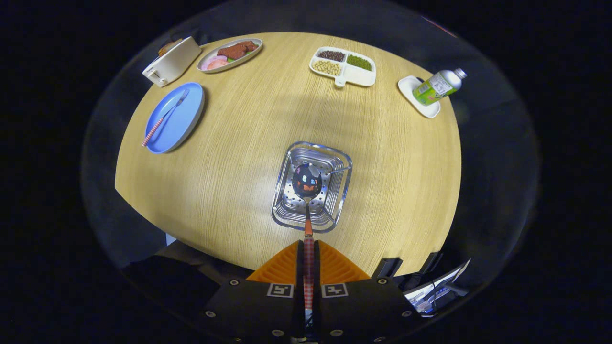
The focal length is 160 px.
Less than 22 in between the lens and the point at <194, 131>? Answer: Yes
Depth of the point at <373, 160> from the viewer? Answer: Approximately 10.7 in
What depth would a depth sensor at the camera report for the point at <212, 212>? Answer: Approximately 10.2 in
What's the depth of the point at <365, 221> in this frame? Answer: Approximately 10.5 in
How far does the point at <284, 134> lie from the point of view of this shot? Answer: Approximately 10.5 in
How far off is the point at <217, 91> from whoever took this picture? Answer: Approximately 10.5 in
